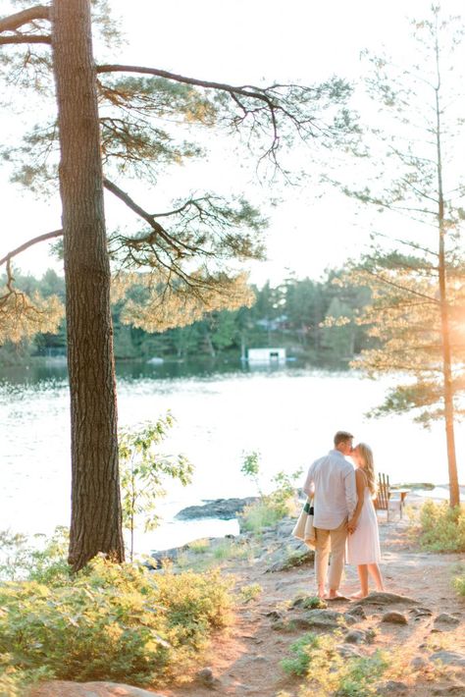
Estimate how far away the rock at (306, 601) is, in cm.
632.8
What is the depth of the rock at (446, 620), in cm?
603.9
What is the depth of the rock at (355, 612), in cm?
603.9
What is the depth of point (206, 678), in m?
4.676
